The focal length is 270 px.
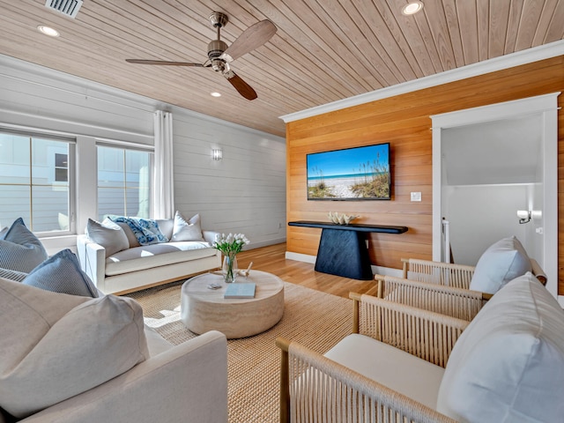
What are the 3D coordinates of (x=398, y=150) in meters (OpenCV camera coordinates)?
(1.60, -0.84, 3.69)

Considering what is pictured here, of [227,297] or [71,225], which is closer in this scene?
[227,297]

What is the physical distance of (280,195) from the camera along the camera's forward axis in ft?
22.2

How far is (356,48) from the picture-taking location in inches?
104

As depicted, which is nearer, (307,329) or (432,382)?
(432,382)

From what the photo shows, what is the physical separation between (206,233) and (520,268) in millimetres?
3564

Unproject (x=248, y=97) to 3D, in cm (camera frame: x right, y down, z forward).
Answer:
(-34, -118, 279)

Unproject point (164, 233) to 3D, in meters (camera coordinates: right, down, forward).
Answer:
(-1.71, 0.33, 3.92)

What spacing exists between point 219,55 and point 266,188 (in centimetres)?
420

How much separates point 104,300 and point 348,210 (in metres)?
3.80

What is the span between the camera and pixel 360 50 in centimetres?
270

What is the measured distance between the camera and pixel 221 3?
2.08 metres

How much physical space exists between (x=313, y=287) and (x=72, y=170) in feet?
11.6

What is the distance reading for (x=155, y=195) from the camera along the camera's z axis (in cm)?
428

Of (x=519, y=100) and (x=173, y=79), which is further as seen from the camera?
(x=173, y=79)

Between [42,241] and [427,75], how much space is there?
5.08 m

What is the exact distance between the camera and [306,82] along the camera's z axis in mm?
3463

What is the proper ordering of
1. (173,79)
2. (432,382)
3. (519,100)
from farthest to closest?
(173,79)
(519,100)
(432,382)

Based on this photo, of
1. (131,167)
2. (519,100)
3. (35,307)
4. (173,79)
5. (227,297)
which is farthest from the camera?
(131,167)

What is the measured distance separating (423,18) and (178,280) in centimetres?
388

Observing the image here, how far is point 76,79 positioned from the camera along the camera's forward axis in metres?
3.43

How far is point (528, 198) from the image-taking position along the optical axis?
12.8 ft

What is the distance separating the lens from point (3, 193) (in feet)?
10.2
